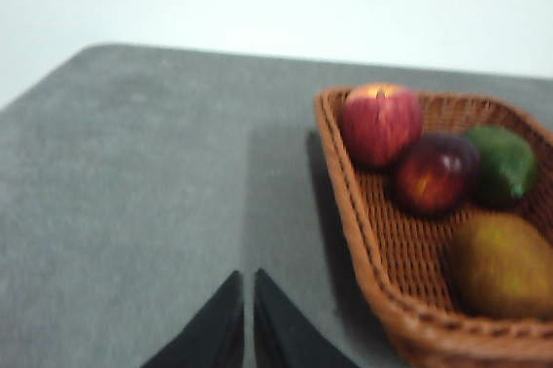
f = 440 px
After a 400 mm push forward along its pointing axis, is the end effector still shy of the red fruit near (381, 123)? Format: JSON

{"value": false}

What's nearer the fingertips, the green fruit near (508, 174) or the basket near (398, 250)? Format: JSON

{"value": "basket"}

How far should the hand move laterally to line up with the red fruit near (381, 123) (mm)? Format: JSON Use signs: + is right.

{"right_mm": 106}

